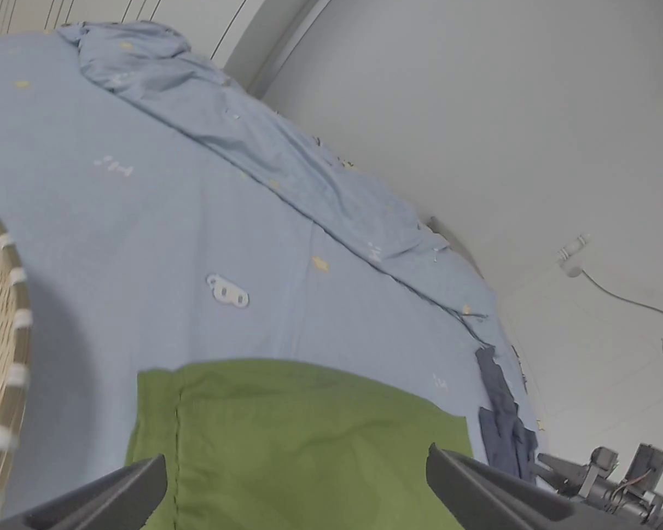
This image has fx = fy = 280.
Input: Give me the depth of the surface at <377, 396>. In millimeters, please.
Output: Estimated at 310 millimeters.
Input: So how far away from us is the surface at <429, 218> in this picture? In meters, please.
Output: 1.710 meters or so.
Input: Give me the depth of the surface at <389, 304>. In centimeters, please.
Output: 52.6 centimeters from the camera.
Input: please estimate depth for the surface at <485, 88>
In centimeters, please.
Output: The surface at <485, 88> sits about 127.1 centimeters away.
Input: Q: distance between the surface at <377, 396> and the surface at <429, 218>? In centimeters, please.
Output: They're about 156.2 centimeters apart.
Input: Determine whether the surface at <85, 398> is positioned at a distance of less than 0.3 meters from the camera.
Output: Yep
